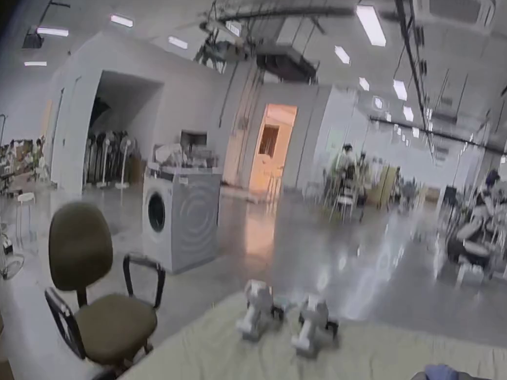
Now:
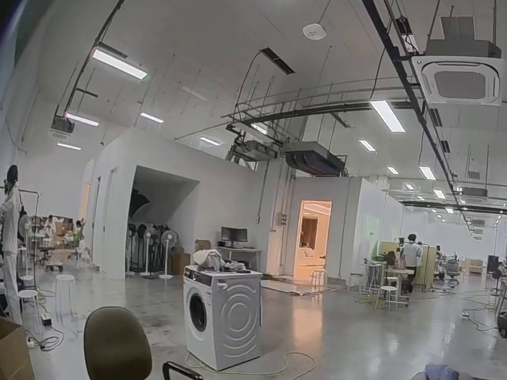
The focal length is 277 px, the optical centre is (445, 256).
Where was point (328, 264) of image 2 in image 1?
[285, 173]
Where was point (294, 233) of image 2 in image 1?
[254, 140]
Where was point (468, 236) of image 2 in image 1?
[429, 161]
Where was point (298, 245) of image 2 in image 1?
[257, 151]
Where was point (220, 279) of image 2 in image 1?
[182, 175]
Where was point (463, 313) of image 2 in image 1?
[415, 235]
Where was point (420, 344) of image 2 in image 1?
[370, 260]
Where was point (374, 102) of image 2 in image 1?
[359, 9]
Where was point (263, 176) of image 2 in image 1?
[230, 79]
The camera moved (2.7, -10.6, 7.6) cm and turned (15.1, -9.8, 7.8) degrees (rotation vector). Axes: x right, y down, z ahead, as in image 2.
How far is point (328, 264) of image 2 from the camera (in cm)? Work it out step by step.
Same point in image 1: (285, 173)
Lens distortion: too large to triangulate
Depth: about 684.0 cm
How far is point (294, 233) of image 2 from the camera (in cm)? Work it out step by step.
Same point in image 1: (254, 140)
Lens distortion: too large to triangulate
Depth: about 688.0 cm
